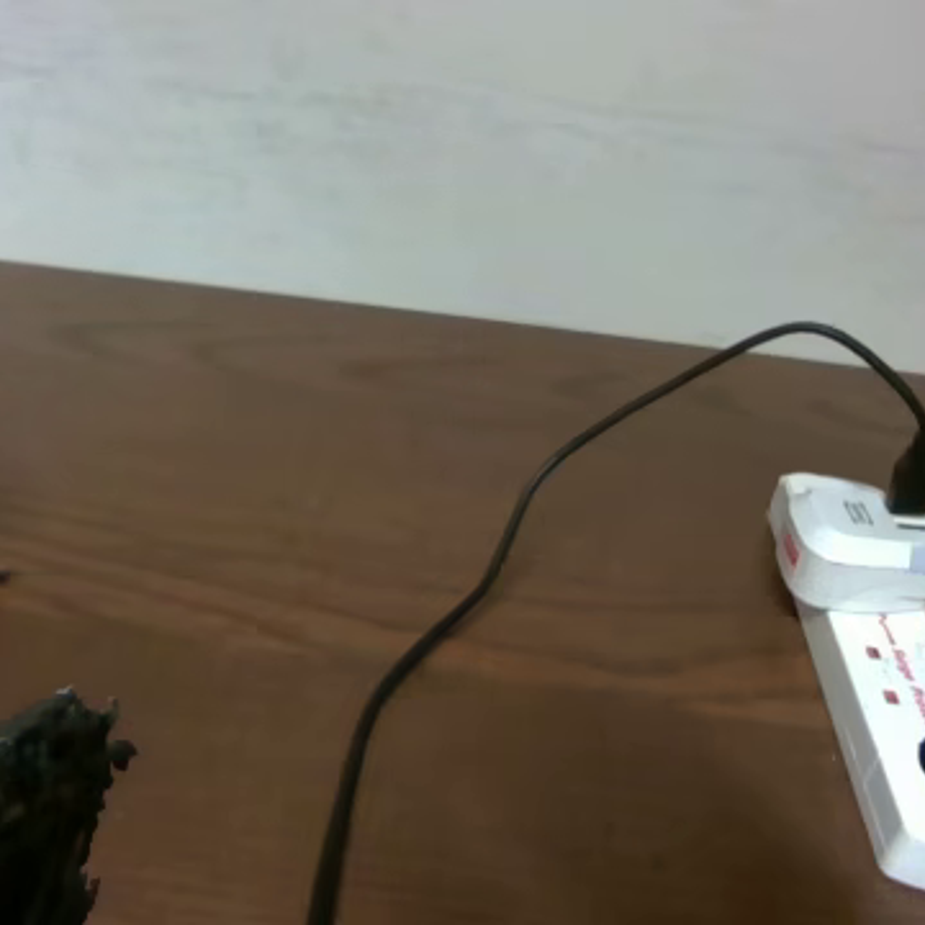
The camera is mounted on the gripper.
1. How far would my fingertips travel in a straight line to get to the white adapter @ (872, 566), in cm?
27.0 centimeters
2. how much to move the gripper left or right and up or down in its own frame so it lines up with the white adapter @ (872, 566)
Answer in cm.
right 14.4 centimeters / down 10.0 centimeters
